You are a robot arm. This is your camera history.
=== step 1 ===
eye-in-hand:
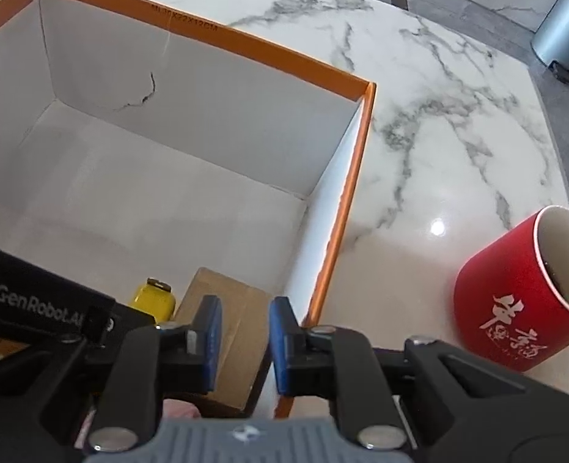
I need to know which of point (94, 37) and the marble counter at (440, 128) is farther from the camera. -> the marble counter at (440, 128)
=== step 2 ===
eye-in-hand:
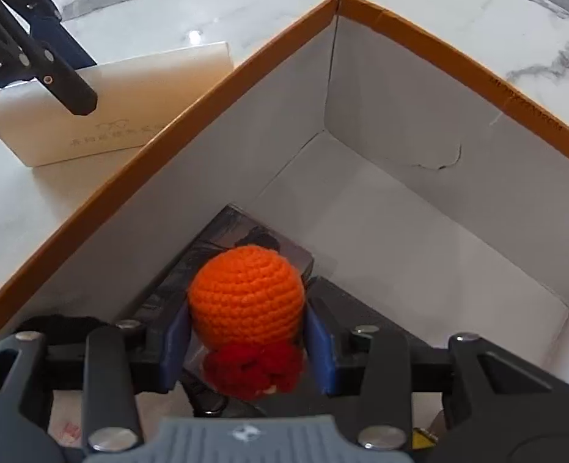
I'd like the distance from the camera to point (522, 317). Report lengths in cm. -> 24.9 centimetres
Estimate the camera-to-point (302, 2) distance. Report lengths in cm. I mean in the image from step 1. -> 45.9 centimetres
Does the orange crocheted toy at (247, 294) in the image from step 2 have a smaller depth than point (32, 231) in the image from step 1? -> yes
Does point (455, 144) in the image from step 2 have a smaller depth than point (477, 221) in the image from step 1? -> yes
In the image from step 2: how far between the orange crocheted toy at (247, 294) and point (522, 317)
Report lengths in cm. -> 20.1 centimetres
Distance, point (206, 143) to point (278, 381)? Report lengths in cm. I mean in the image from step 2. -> 10.6 centimetres
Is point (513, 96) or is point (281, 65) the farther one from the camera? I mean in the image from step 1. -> point (513, 96)
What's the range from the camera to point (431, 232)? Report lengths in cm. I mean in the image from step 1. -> 33.9 centimetres
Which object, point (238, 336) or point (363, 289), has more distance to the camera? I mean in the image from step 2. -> point (363, 289)
